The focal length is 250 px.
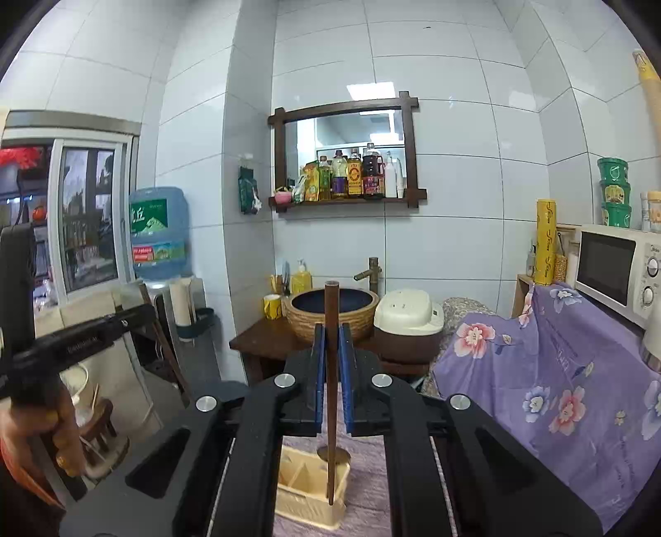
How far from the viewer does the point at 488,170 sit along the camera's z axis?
976 mm

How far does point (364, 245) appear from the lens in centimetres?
122.2

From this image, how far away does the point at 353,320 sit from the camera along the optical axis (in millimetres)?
880

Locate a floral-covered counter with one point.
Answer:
(557, 392)

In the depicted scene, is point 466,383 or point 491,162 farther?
point 491,162

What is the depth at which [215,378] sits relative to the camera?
1105mm

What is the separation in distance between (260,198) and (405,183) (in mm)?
706

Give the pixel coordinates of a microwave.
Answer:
(616, 269)

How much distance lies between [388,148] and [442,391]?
1.06m

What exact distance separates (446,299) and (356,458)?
929 millimetres

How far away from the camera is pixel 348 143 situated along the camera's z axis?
1.16m

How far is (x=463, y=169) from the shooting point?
1013mm

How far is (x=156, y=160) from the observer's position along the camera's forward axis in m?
1.03

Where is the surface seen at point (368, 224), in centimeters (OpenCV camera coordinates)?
(17.9, -20.1, 119.7)

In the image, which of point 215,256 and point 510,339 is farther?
point 215,256

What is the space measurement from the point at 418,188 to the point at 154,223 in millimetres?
1132

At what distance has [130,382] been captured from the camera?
0.86 meters

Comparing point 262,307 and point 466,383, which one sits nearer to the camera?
point 466,383

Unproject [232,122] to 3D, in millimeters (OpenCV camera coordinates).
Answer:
(-436, -636, 930)

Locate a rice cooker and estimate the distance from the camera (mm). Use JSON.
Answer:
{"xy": [407, 314], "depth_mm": 742}
